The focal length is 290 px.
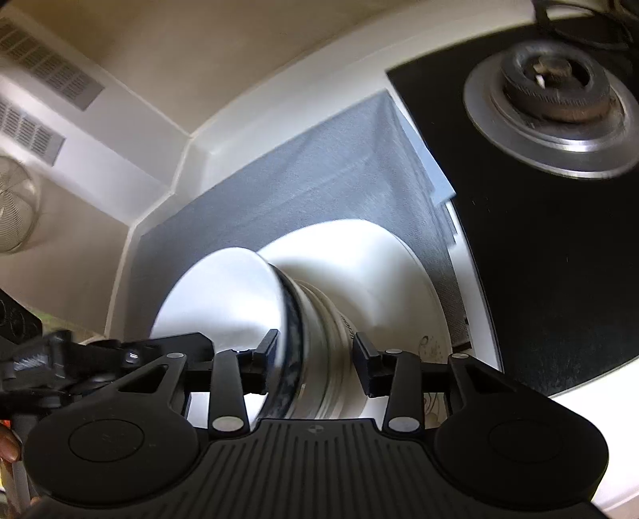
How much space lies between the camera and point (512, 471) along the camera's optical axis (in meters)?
0.037

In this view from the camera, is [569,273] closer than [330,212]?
Yes

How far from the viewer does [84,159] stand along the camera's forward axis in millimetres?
335

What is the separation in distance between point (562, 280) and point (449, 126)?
16.9 centimetres

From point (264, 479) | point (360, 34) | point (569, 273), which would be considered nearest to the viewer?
point (264, 479)

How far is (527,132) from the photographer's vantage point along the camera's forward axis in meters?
0.177

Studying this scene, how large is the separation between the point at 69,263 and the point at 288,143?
1.336 ft

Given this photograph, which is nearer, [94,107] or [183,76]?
[94,107]

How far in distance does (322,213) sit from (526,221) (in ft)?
0.594

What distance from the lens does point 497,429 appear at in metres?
0.049

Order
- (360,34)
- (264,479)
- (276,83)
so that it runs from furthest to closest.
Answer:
1. (276,83)
2. (360,34)
3. (264,479)

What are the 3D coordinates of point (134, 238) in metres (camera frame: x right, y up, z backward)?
(-0.351, 0.057, -0.501)

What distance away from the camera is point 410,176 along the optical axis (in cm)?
23.8

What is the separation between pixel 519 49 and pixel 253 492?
1.105ft

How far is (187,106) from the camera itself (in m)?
0.439

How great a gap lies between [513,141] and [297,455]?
0.835 ft

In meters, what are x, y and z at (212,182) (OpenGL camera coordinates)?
(-0.169, 0.140, -0.453)

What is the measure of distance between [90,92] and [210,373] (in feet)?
1.545

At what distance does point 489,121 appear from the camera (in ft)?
0.676

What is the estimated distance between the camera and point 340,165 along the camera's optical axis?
297 millimetres

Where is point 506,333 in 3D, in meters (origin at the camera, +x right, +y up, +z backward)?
(0.115, -0.039, -0.153)

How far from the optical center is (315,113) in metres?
0.367

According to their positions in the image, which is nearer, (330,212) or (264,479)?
(264,479)
